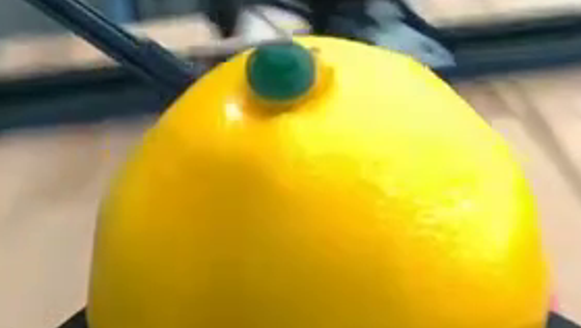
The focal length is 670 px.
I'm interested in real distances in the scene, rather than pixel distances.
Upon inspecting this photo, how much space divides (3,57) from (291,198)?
71.7 centimetres

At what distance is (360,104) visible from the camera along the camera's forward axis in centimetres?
6.6

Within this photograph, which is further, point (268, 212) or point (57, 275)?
point (57, 275)

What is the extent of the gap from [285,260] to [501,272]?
23 millimetres

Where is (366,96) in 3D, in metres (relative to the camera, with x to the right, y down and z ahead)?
(0.007, -0.006, 0.067)

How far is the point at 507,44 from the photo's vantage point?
0.632m

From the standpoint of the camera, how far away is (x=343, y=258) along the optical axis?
0.065 metres

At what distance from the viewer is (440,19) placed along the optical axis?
0.704 metres

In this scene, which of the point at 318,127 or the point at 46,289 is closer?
the point at 318,127

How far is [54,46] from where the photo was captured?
0.710m

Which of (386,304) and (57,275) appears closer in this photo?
(386,304)

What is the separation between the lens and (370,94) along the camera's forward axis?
0.067 m

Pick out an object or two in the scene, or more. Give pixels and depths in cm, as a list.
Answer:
- yellow lemon [318, 287]: 6.5 cm

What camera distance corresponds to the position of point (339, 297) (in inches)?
2.58

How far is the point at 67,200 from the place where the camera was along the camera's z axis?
1.626 ft

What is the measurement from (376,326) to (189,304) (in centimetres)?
1.9

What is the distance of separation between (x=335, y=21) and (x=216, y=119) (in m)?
0.523

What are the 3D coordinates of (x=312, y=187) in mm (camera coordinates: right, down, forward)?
(2, 2, 64)
